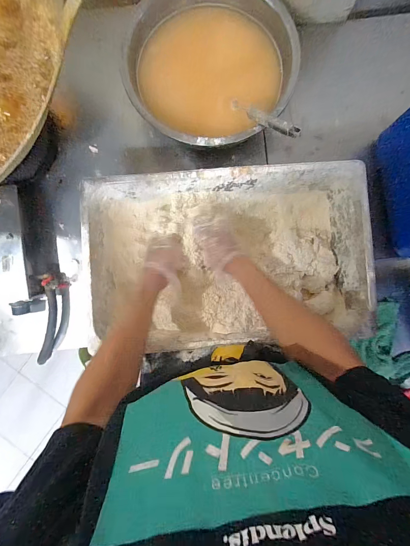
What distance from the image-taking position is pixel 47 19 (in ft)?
1.25

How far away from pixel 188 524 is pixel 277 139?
0.66 metres

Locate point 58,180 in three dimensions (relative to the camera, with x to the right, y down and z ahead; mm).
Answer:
(-330, -209, 644)

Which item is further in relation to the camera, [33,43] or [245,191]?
[245,191]

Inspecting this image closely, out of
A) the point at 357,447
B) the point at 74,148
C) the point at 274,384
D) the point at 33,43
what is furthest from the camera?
the point at 74,148

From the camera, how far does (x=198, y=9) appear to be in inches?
21.75

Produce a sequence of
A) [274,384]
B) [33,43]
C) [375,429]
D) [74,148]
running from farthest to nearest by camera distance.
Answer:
1. [74,148]
2. [33,43]
3. [274,384]
4. [375,429]

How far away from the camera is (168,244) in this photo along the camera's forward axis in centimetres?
55.3

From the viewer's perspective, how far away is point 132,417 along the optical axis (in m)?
0.27

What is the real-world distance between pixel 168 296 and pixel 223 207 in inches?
8.74

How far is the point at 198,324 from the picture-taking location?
0.57 metres

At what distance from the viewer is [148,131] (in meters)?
0.66

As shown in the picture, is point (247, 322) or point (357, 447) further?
point (247, 322)

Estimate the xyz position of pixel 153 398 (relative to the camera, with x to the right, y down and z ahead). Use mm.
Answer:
(-52, 126, 288)

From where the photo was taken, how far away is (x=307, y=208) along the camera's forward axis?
633 millimetres

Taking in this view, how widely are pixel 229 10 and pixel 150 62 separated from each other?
0.18 metres

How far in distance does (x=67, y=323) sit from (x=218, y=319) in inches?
14.28

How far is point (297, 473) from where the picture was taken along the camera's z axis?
202mm

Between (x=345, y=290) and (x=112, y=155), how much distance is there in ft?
1.95

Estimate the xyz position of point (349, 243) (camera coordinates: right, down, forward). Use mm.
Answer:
(283, -58, 559)

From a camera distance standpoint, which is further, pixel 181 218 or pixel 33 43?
pixel 181 218

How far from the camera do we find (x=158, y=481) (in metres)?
0.21

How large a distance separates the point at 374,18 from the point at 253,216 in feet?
1.70
